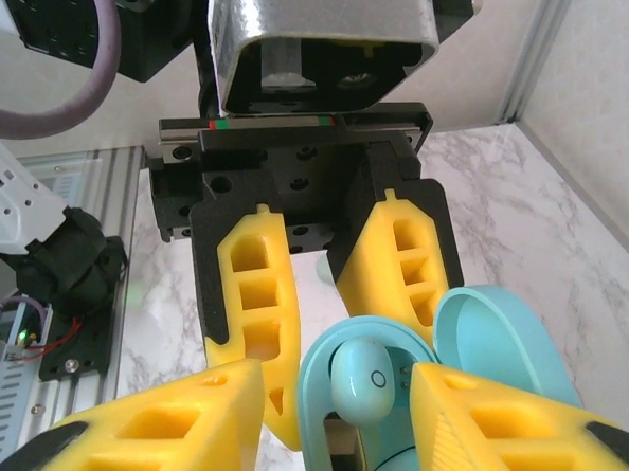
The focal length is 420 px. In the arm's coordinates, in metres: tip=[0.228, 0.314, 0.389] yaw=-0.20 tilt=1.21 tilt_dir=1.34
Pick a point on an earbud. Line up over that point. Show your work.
Earbud: at (366, 377)
Where the gripper would land: (335, 395)
Gap right in the picture: about 0.007 m
Gap up in the picture: about 0.004 m
Picture right, in the arm's axes = (cos(yaw), sin(yaw)) = (cos(-0.20), sin(-0.20)) = (0.980, -0.199)
Picture up, in the arm's axes = (-sin(yaw), cos(yaw)) = (0.199, 0.980)
Move = gap right * picture right + gap up * picture up = 0.007 * (0.980, -0.199) + 0.004 * (0.199, 0.980) = (0.008, 0.003) m
New position = tip + move = (0.228, 0.314) + (0.008, 0.003) = (0.236, 0.317) m
Length of the move = sqrt(0.008^2 + 0.003^2) = 0.009 m
Lined up to begin with (within 0.02 m)? 0.009 < 0.02, so yes
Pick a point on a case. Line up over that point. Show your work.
Case: at (316, 381)
Where the gripper would land: (335, 395)
Gap right in the picture: about -0.004 m
Gap up in the picture: about 0.006 m
Picture right, in the arm's axes = (cos(yaw), sin(yaw)) = (cos(-0.20), sin(-0.20)) = (0.980, -0.199)
Picture up, in the arm's axes = (-sin(yaw), cos(yaw)) = (0.199, 0.980)
Move = gap right * picture right + gap up * picture up = -0.004 * (0.980, -0.199) + 0.006 * (0.199, 0.980) = (-0.003, 0.007) m
New position = tip + move = (0.228, 0.314) + (-0.003, 0.007) = (0.225, 0.321) m
Length of the move = sqrt((-0.003)^2 + 0.007^2) = 0.008 m
Lined up to begin with (within 0.02 m)? 0.008 < 0.02, so yes
